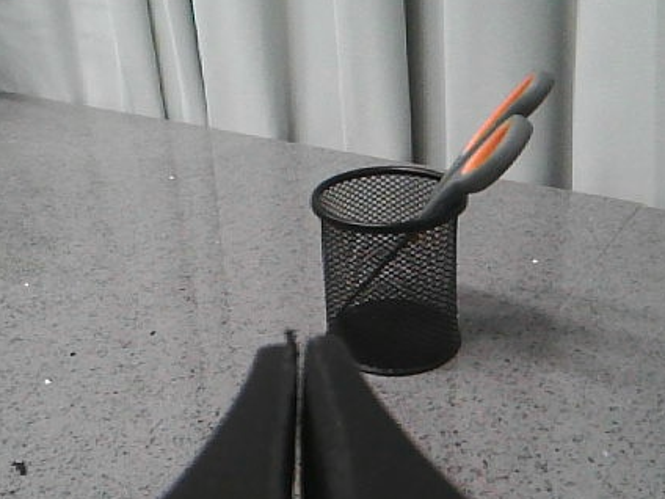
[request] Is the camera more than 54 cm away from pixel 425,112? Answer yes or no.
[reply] yes
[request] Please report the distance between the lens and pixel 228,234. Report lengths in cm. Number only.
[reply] 62.9
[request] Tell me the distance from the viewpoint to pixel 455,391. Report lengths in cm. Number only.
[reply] 43.5
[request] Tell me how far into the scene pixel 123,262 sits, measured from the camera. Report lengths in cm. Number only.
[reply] 59.3
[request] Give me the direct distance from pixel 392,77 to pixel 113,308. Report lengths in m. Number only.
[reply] 0.358
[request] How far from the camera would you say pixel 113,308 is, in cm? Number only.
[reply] 53.2
